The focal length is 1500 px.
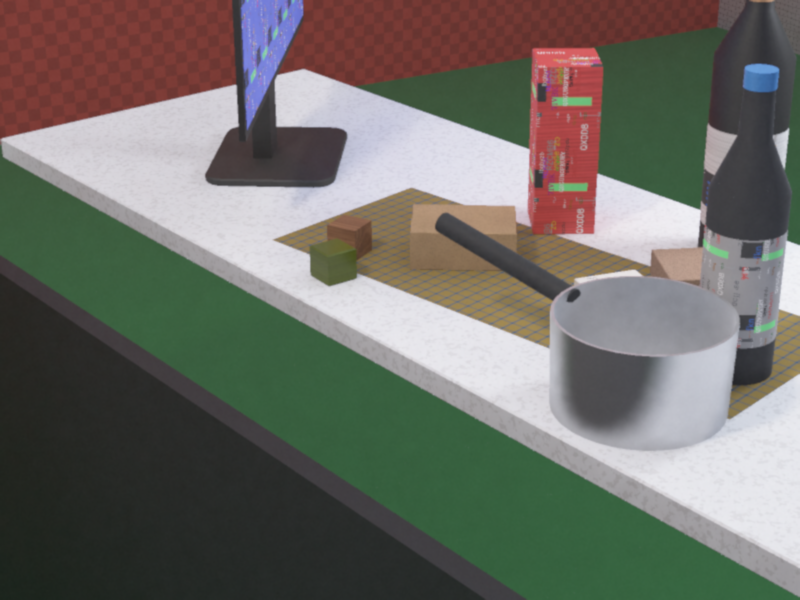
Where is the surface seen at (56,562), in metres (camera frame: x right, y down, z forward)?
(-0.349, 0.267, 1.529)

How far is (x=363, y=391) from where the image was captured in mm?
2903

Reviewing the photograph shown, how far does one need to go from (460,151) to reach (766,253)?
2.422 ft

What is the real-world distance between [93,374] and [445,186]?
0.72 metres

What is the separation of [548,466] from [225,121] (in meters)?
0.89

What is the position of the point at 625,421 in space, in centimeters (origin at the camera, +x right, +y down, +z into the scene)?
(19.8, 10.7, 131.9)

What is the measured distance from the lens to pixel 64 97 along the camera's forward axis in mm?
4283

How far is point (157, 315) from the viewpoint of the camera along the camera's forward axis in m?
3.22

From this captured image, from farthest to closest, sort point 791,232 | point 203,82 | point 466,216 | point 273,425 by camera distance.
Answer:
point 203,82
point 791,232
point 273,425
point 466,216

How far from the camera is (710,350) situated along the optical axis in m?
1.30

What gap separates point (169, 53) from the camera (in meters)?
4.39

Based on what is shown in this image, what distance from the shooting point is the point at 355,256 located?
5.437 feet

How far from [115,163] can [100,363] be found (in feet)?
2.48

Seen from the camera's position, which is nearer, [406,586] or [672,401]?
[406,586]

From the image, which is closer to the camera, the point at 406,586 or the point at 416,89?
the point at 406,586

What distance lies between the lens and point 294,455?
112.3cm

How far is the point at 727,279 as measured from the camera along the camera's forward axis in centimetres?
139.8
